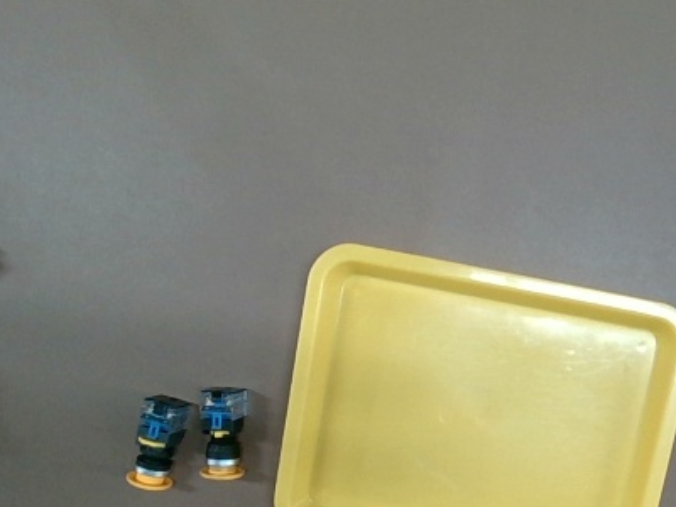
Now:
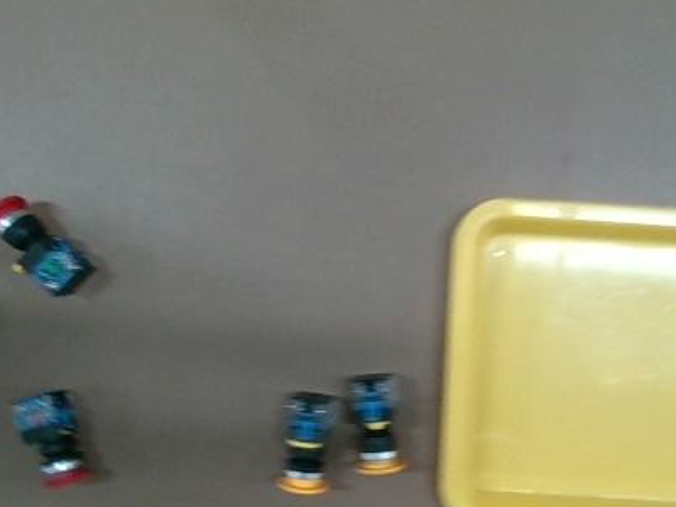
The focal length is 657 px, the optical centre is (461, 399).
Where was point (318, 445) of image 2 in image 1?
[162, 445]
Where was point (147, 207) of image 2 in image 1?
[41, 208]
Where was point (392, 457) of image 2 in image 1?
[232, 465]
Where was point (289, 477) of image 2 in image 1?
[136, 472]
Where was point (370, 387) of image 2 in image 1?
[218, 399]
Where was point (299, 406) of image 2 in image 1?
[151, 407]
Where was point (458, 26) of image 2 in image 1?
[339, 88]
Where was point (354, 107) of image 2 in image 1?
[238, 145]
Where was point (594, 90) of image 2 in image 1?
[453, 159]
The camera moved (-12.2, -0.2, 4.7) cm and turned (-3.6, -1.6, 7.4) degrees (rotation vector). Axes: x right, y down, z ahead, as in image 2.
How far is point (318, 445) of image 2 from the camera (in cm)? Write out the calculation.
Same point in image 1: (162, 445)
Lens distortion: small
Without the rotation = (162, 445) rotated by (3.6, 1.6, -7.4) degrees = (191, 440)
Disparity in x = 191 − 318 = -127 px
Pixels from centre = 191 − 461 = -270 px
Depth = (focal length × move right − pixels from centre × move ahead) / disparity = (657 × (-12.2) − (-270) × 4.7) / (-127) = (-8015.4 − (-1269)) / (-127) = -6746.4 / (-127) = 53.1 cm
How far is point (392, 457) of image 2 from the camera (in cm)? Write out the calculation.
Same point in image 1: (232, 465)
Lens distortion: small
Without the rotation = (232, 465) rotated by (3.6, 1.6, -7.4) degrees = (261, 451)
Disparity in x = 261 − 392 = -131 px
Pixels from centre = 261 − 461 = -200 px
Depth = (focal length × move right − pixels from centre × move ahead) / disparity = (657 × (-12.2) − (-200) × 4.7) / (-131) = (-8015.4 − (-940)) / (-131) = -7075.4 / (-131) = 54.0 cm
